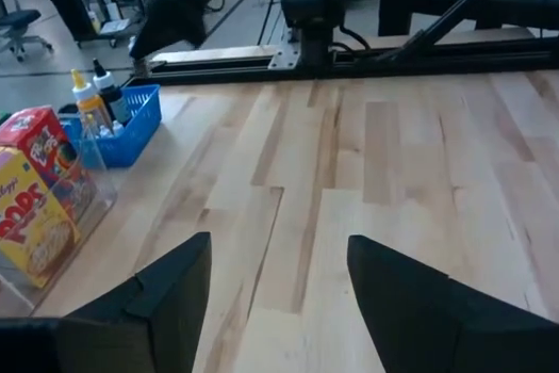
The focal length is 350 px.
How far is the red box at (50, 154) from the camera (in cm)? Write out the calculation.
Actual span ≈ 12.2 cm
Edge pixels: (6, 120), (94, 188)
Apparent span = sqrt((94 - 6)^2 + (188 - 120)^2) = 111 px
Distance = focal length * actual span / apparent span = 350 * 12.2 / 111 = 38.5 cm
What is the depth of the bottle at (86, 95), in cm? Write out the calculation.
Actual span ≈ 8.6 cm
Edge pixels: (76, 70), (98, 125)
Apparent span = sqrt((98 - 76)^2 + (125 - 70)^2) = 59 px
Distance = focal length * actual span / apparent span = 350 * 8.6 / 59 = 51.0 cm
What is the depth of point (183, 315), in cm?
7.7
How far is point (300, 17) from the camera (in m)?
0.546
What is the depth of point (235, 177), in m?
0.433
